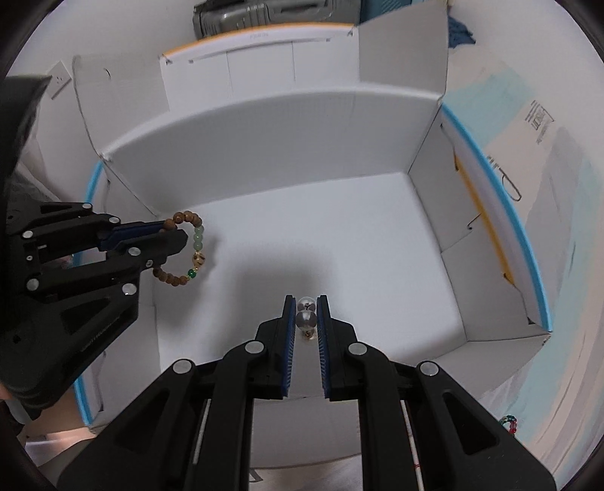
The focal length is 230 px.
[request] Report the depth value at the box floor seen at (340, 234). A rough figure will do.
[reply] around 24 centimeters
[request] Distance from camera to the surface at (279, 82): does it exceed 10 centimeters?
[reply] yes
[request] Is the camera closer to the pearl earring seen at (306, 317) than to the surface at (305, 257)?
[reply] yes
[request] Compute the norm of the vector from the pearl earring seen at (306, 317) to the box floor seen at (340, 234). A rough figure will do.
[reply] around 14 centimeters
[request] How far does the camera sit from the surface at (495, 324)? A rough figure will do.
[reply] around 15 centimeters
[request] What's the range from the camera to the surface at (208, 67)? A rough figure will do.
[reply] around 27 centimeters
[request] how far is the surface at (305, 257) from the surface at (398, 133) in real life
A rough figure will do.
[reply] around 16 centimeters
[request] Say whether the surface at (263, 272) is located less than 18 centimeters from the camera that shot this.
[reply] no
